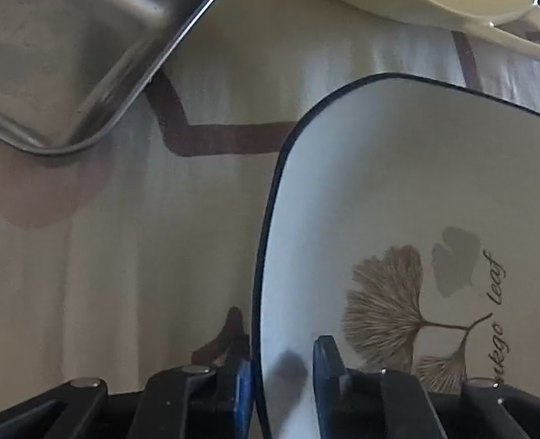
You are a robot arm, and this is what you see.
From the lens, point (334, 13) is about 8.7 in away.
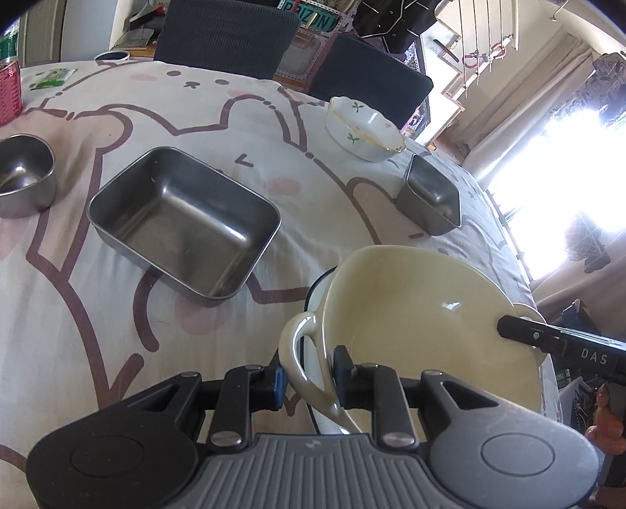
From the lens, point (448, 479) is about 1.7 in away.
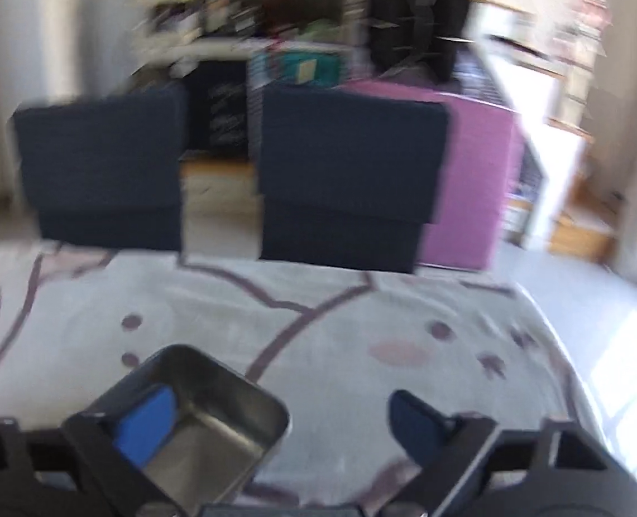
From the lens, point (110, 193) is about 31.3 in away.
